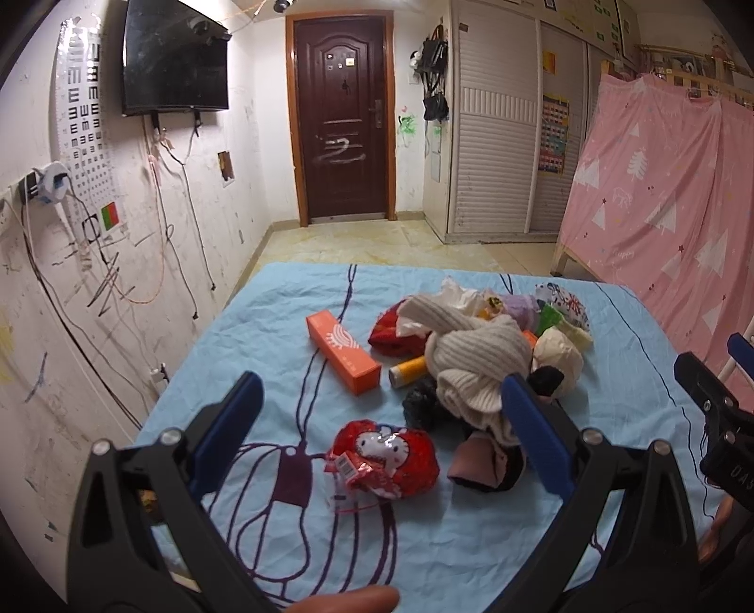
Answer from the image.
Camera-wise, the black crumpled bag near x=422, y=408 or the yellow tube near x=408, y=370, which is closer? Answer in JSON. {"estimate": "black crumpled bag"}
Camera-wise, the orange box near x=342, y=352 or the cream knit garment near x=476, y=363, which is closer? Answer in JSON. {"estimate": "cream knit garment"}
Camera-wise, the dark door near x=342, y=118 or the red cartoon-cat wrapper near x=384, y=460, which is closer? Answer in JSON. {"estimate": "red cartoon-cat wrapper"}
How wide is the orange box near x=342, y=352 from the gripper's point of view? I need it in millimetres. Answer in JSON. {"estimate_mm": 29}
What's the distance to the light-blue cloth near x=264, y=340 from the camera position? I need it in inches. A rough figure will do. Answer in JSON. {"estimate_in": 11}
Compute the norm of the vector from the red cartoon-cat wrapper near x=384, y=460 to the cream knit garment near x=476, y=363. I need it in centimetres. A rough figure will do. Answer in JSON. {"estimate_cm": 8}
